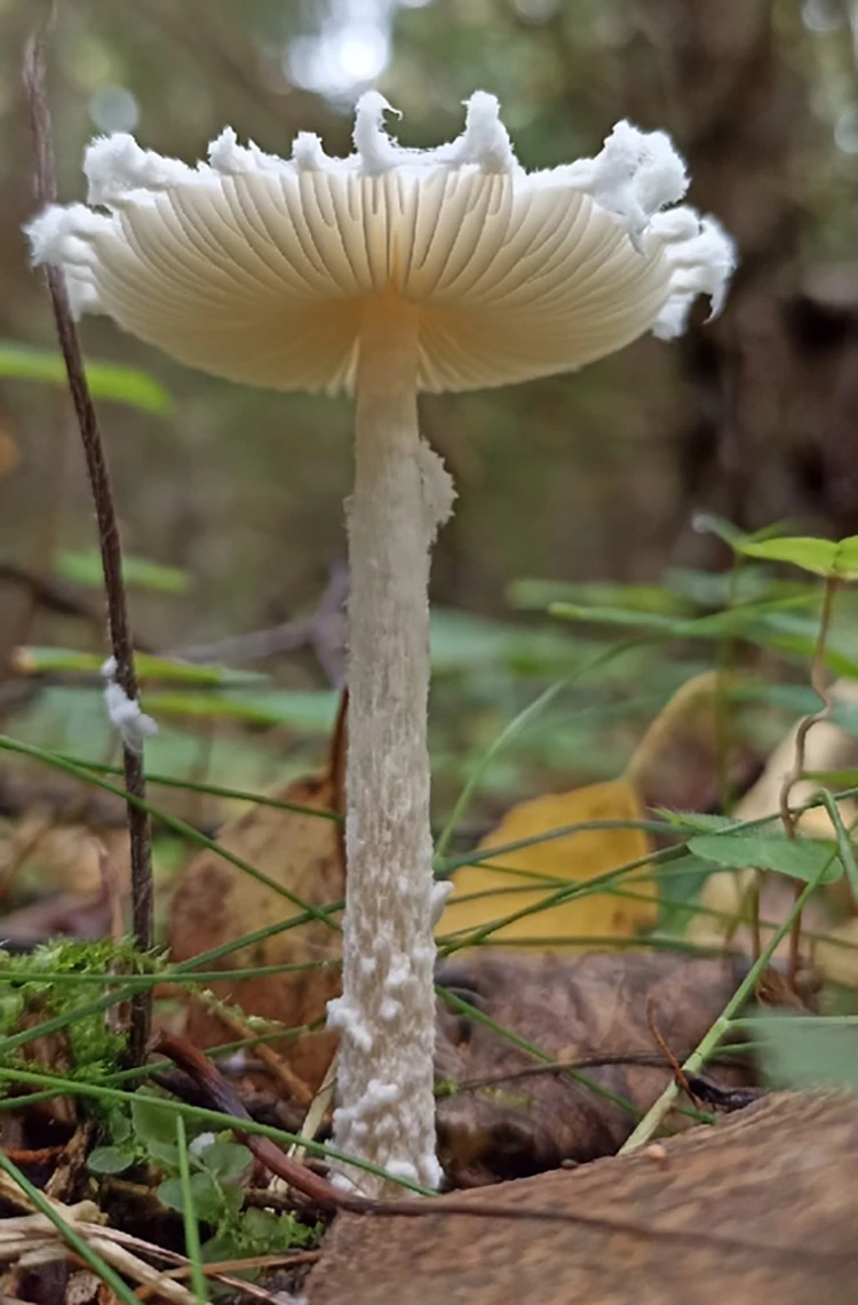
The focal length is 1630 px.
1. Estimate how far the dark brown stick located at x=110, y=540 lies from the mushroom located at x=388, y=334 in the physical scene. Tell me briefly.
That's roughly 1.9 in.
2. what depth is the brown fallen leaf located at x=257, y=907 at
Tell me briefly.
I'd estimate 9.0 in.
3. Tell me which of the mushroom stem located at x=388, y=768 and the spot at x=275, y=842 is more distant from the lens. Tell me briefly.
The spot at x=275, y=842 sits farther back.
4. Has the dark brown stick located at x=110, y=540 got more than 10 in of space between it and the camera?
no
